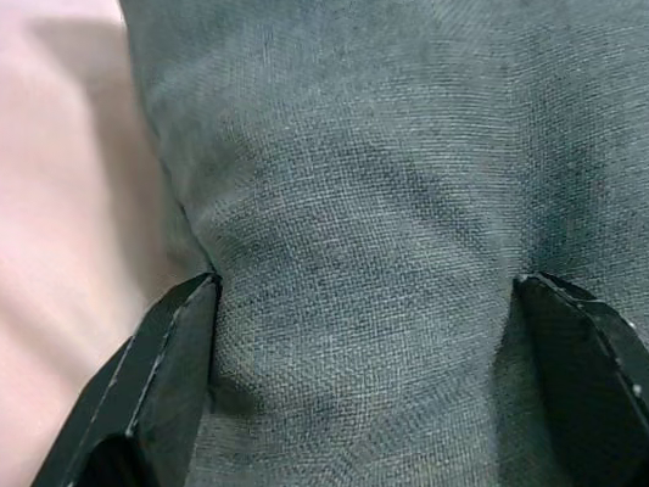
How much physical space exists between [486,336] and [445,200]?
0.028m

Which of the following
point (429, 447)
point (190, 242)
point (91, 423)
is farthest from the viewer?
point (190, 242)

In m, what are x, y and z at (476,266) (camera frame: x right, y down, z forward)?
(0.030, 0.004, 0.097)

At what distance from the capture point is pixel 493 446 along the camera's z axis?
92mm

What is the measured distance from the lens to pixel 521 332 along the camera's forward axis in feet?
0.330

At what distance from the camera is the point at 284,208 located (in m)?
0.092

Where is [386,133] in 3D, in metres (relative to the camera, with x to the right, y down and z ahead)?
(0.012, -0.021, 0.092)

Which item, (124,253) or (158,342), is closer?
(158,342)

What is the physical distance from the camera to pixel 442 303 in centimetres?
9.2

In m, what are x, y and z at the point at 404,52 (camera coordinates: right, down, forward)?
(0.016, -0.038, 0.097)

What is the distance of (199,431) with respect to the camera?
0.313 feet

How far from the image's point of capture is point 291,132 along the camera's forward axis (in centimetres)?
9.3

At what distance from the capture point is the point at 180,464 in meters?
0.081

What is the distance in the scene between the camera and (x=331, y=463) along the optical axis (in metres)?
0.084

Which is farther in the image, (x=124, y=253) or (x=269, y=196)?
(x=124, y=253)

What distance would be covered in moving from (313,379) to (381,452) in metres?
0.017

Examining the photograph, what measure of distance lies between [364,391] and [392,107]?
0.171ft

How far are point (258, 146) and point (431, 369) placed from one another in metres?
0.052

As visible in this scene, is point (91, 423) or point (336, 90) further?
point (336, 90)

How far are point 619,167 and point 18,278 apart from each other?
15.6 cm

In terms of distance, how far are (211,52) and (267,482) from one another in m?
0.087

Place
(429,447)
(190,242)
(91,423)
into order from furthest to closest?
1. (190,242)
2. (429,447)
3. (91,423)

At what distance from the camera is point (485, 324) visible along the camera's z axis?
9.7 centimetres
